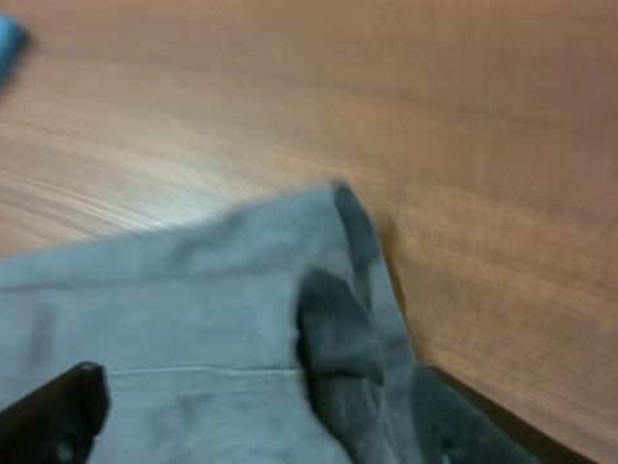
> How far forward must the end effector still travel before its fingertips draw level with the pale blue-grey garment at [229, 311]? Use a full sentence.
Along the gripper's pointing direction, the pale blue-grey garment at [229, 311] lies ahead of the fingertips by 11.2 centimeters.
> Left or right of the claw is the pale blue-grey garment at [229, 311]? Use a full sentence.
In the photo, the pale blue-grey garment at [229, 311] is found to the left of the gripper.
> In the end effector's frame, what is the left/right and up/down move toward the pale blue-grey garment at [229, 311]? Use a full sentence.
The alignment correction needed for the pale blue-grey garment at [229, 311] in gripper coordinates is 1.6 centimeters to the left and 5.9 centimeters down.
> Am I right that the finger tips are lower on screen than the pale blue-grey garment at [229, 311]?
Yes.
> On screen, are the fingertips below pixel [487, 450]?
No.
